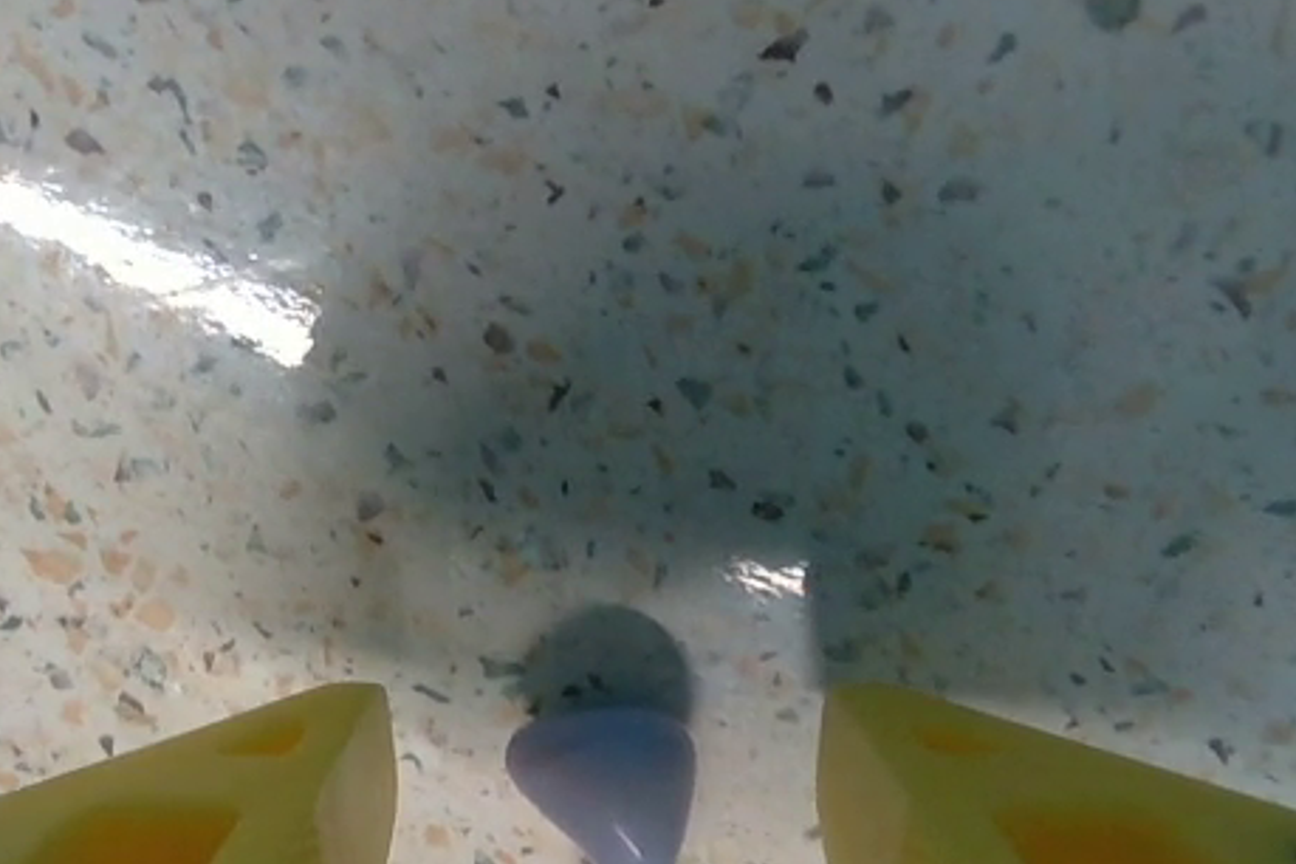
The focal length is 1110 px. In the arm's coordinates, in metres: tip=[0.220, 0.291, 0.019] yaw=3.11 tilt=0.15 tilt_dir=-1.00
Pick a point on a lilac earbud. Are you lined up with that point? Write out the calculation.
Lilac earbud: pixel (602, 783)
Spot straight below the gripper: (610, 695)
Offset right in the picture: about -0.001 m
Offset up in the picture: about -0.007 m
Picture right, in the arm's axes = (cos(yaw), sin(yaw)) = (cos(3.11), sin(3.11)) = (-1.000, 0.032)
Picture up, in the arm's axes = (-sin(yaw), cos(yaw)) = (-0.032, -1.000)
Move = offset right * picture right + offset up * picture up = -0.001 * (-1.000, 0.032) + (-0.007) * (-0.032, -1.000) = (0.001, 0.007) m
Goal = tip + move = (0.220, 0.291) + (0.001, 0.007) = (0.221, 0.298) m
Distance to move = sqrt(0.001^2 + 0.007^2) = 0.007 m
Lined up (within 0.02 m)? 0.007 < 0.02, so yes
